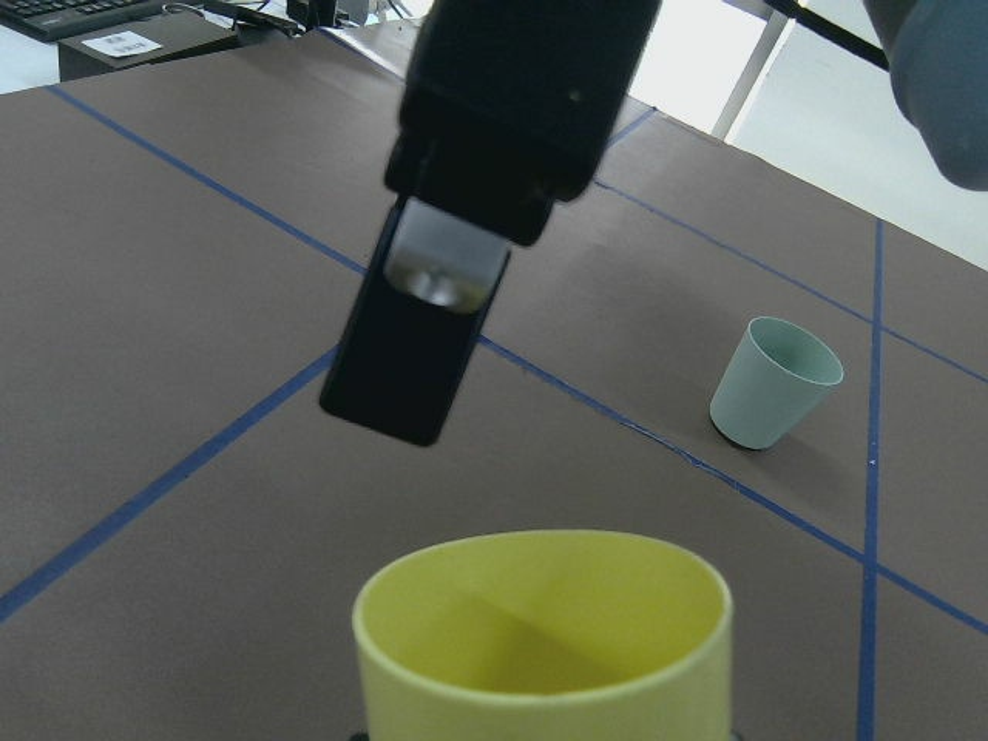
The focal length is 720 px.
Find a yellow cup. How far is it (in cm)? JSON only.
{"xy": [541, 633], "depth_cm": 16.1}
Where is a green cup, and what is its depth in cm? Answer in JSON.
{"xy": [783, 371], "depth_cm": 51.8}
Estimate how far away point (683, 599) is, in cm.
14.8
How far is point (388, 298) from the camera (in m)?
0.14
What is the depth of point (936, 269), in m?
1.04
